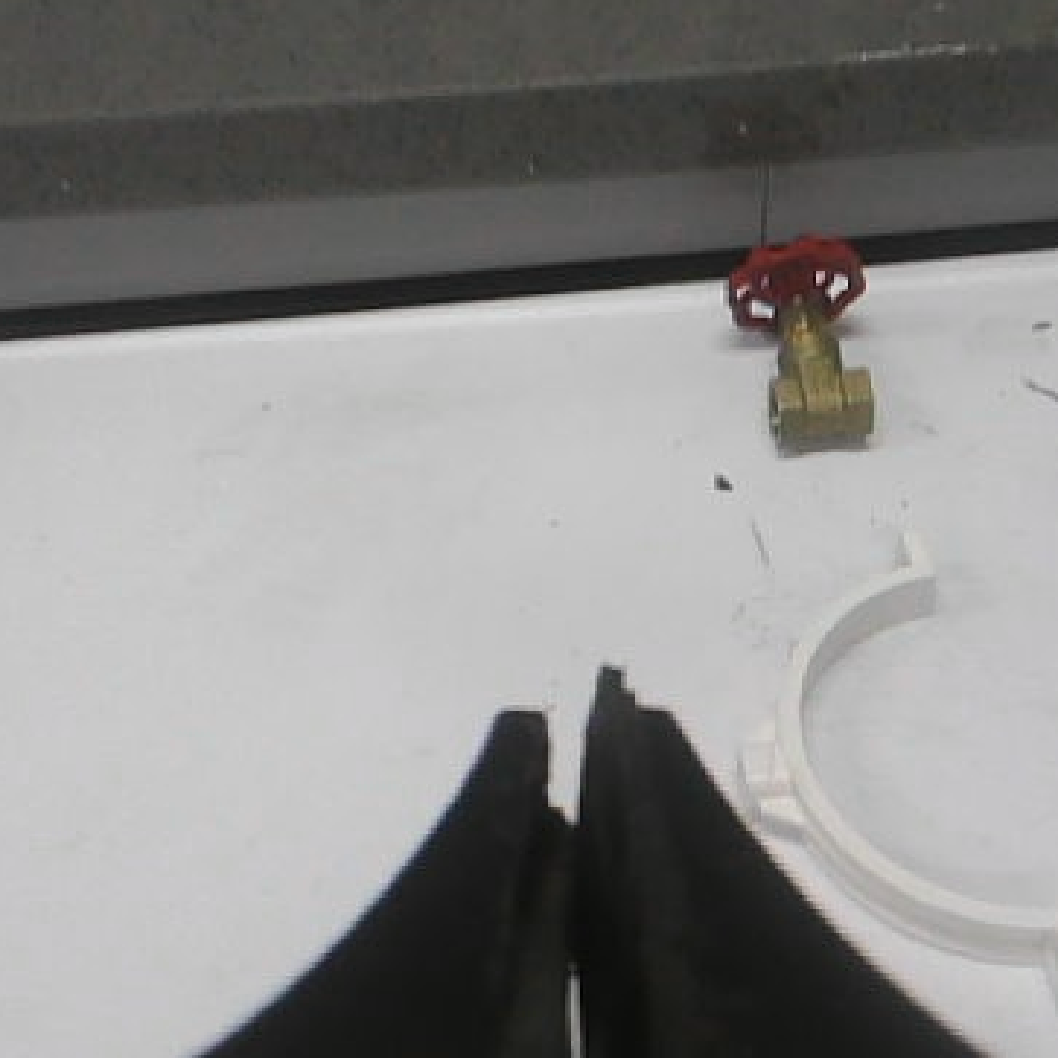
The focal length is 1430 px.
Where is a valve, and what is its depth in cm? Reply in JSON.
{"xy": [785, 290], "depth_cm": 51.7}
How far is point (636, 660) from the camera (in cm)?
44.4
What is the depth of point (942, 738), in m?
0.418
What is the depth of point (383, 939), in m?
0.085
